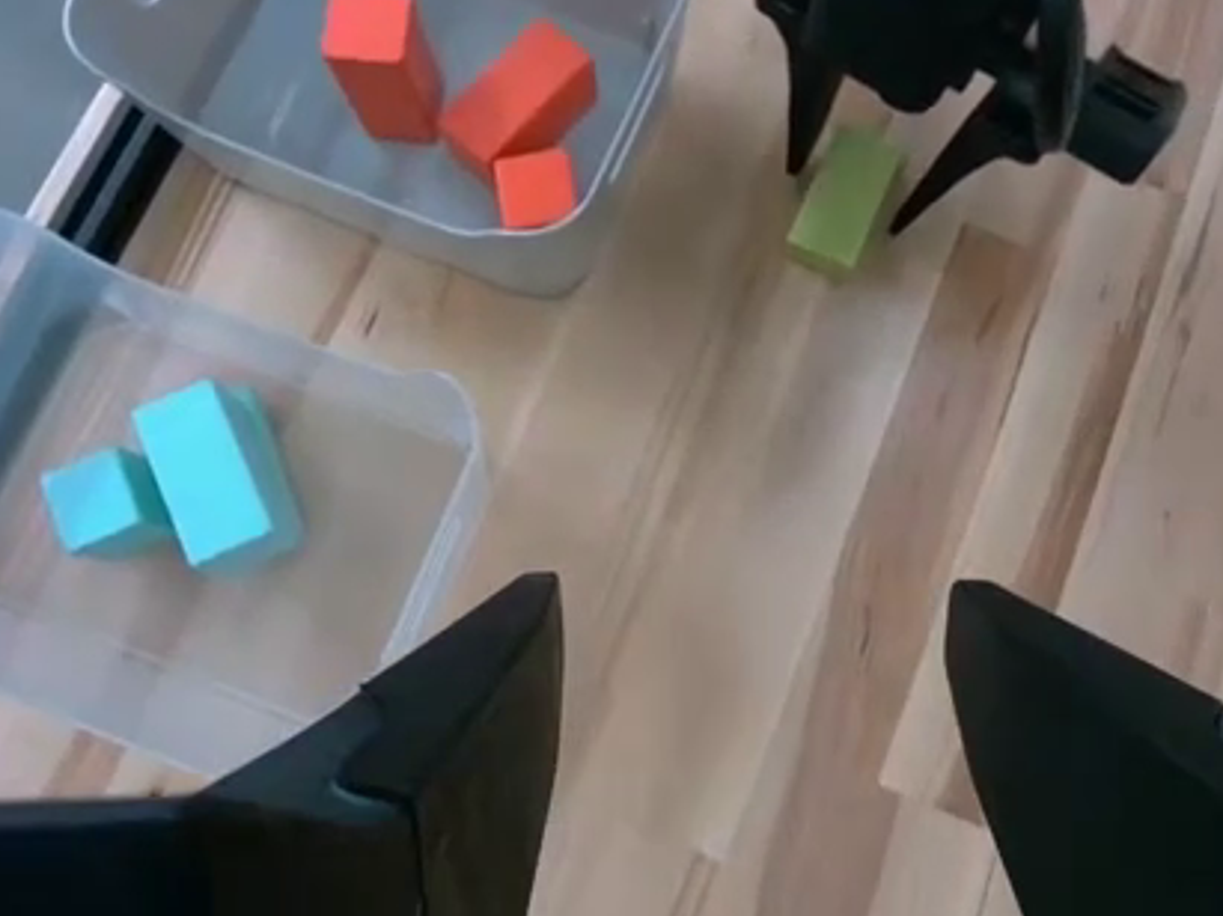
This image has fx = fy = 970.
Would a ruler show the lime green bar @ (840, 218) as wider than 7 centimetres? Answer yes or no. no
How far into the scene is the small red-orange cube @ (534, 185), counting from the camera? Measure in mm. 369 millimetres
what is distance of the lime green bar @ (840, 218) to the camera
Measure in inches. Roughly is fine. 15 inches
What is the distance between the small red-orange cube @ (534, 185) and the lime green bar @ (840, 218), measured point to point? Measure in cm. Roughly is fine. 12 centimetres
